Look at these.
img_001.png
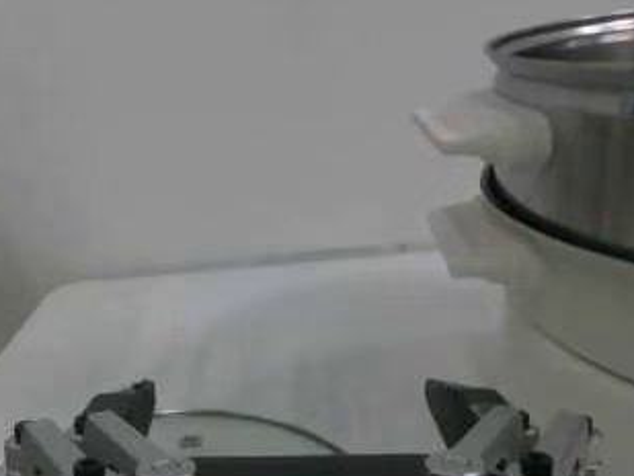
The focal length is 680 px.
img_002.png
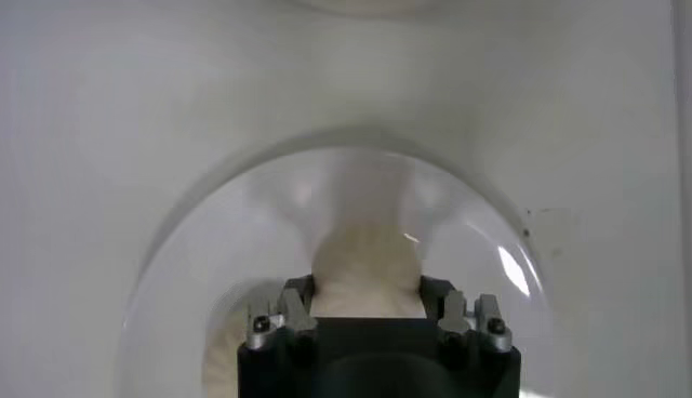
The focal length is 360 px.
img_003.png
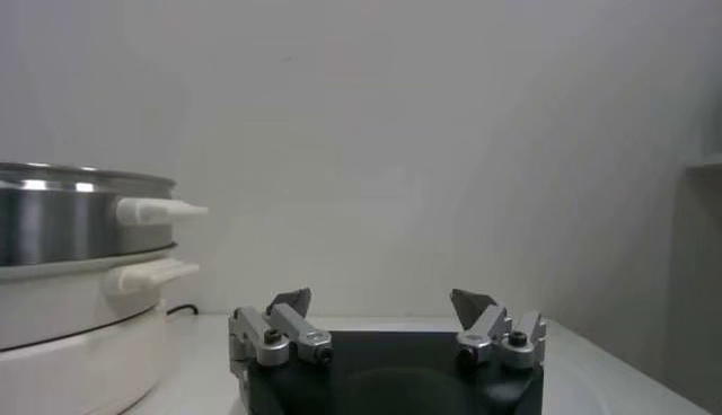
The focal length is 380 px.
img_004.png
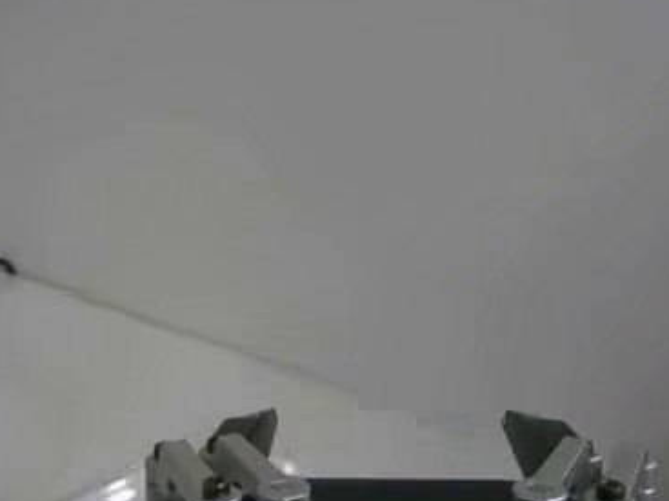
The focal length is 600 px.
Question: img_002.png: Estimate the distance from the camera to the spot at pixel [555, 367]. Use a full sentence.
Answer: The z-distance from the camera to the spot at pixel [555, 367] is 284mm.

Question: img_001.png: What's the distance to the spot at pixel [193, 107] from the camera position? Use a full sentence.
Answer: The camera is separated from the spot at pixel [193, 107] by 643mm.

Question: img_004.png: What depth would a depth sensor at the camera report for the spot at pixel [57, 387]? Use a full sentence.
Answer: Looking through the camera, the spot at pixel [57, 387] is about 475mm away.

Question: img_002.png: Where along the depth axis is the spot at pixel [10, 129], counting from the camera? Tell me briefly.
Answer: The spot at pixel [10, 129] sits 261mm from the camera.

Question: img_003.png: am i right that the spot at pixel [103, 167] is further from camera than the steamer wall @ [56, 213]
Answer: yes

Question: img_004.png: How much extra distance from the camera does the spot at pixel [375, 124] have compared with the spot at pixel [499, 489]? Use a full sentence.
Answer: Behind the spot at pixel [499, 489], at a greater camera distance, sits the spot at pixel [375, 124], by 343mm.

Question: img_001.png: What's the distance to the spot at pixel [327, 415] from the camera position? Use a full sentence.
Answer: Along the camera's viewing axis, the spot at pixel [327, 415] is 438mm out.

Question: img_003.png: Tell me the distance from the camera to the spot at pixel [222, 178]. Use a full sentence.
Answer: In camera coordinates, the spot at pixel [222, 178] has a depth of 681mm.

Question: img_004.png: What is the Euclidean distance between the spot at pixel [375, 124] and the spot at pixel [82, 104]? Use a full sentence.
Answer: The straight-line distance between the spot at pixel [375, 124] and the spot at pixel [82, 104] is 260mm.

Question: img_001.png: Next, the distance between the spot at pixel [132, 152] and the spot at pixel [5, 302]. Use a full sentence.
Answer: Measured point to point, the spot at pixel [132, 152] and the spot at pixel [5, 302] are 229mm apart.

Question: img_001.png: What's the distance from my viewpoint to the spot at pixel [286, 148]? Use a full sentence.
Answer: Along the camera's viewing axis, the spot at pixel [286, 148] is 660mm out.

